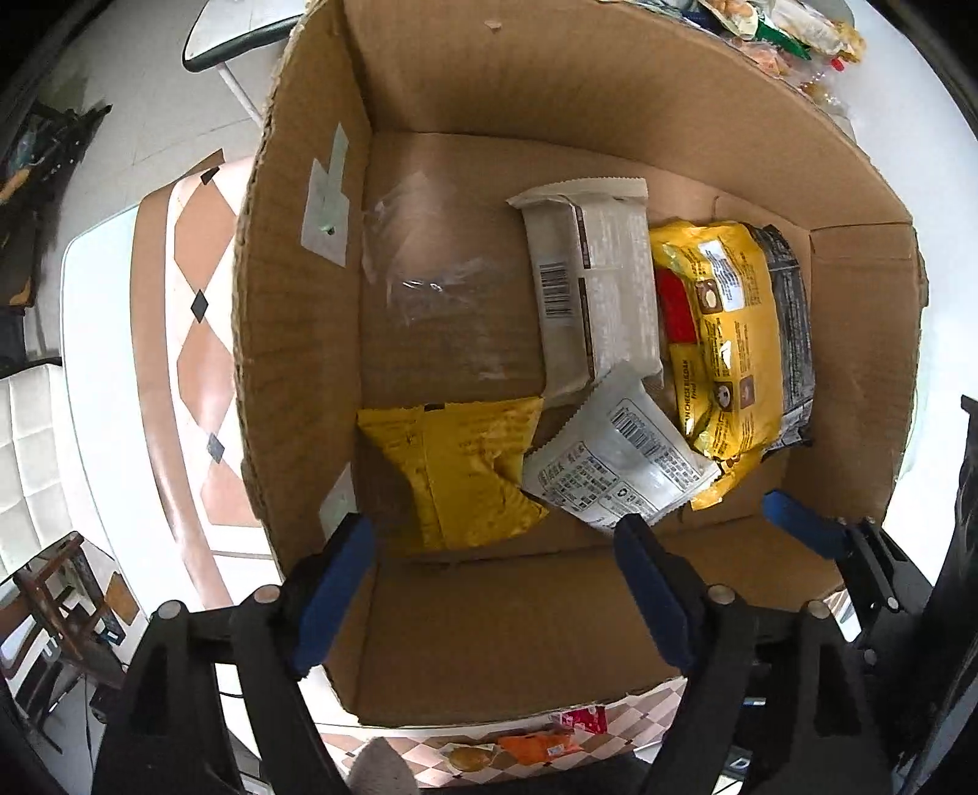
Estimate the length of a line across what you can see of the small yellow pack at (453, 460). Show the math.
Actual span ≈ 6.5 cm
Endpoints: (450, 403), (460, 549)
Apparent span = √((460 − 450)² + (549 − 403)²) = 146 px
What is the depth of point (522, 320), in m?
0.175
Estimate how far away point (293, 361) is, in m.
0.093
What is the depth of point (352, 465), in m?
0.151
